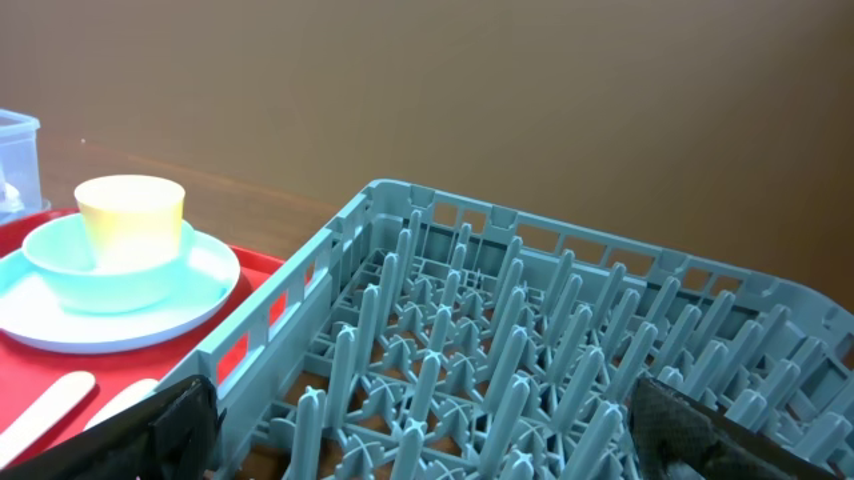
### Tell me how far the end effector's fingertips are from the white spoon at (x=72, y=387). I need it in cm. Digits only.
29.7

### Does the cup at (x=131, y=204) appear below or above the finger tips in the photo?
Above

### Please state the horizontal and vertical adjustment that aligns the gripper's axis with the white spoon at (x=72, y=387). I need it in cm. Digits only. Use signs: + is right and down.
[-22.7, 13.2]

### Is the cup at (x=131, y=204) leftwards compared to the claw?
Yes

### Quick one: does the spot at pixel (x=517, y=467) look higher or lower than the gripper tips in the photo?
Lower

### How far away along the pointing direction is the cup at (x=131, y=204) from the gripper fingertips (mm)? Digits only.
260

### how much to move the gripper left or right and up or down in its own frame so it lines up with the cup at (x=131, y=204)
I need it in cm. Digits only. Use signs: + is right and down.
[-24.2, 5.0]

